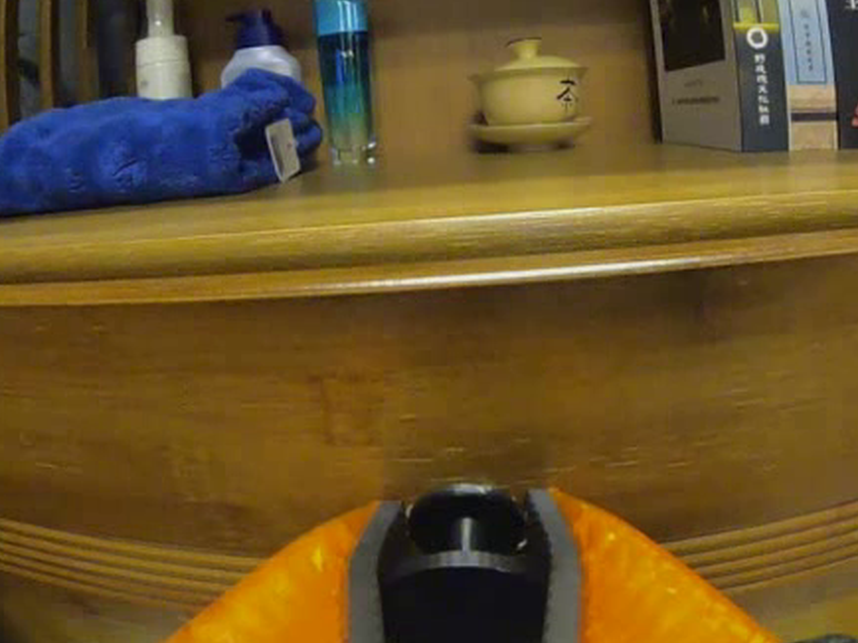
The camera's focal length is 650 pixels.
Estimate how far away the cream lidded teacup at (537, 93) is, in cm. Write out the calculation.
Real size ~ 8.2 cm
Opposite edges: (476, 96), (580, 92)
Apparent size = sqrt((580 - 476)**2 + (96 - 92)**2) = 104 px
Distance from the camera = focal length * real size / apparent size = 650 * 8.2 / 104 = 51.2 cm
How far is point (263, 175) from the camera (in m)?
0.36
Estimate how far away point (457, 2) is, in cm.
56.1
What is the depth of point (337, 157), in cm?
54.7
